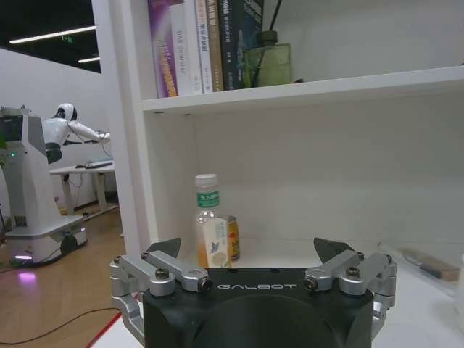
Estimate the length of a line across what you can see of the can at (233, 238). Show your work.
Actual size ~ 9.6 cm
Opposite edges: (232, 216), (234, 260)
Size in pixels = sqrt((234 - 232)**2 + (260 - 216)**2) = 44 px
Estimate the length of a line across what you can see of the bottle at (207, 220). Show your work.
Actual size ~ 5.4 cm
Opposite edges: (195, 221), (225, 220)
Size in pixels = sqrt((225 - 195)**2 + (221 - 220)**2) = 30 px
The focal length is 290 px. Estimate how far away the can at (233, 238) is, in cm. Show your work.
Depth = focal length * actual size / size in pixels = 290 * 9.6 / 44 = 63.3 cm
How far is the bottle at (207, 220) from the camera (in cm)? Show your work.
Depth = focal length * actual size / size in pixels = 290 * 5.4 / 30 = 52.2 cm
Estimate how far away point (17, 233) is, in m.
2.360
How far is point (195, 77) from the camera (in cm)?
52.0
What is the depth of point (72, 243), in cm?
261.8
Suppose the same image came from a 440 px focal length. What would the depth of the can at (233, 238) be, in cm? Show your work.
Depth = focal length * actual size / size in pixels = 440 * 9.6 / 44 = 96.0 cm
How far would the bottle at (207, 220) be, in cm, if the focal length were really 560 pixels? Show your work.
Depth = focal length * actual size / size in pixels = 560 * 5.4 / 30 = 100.8 cm
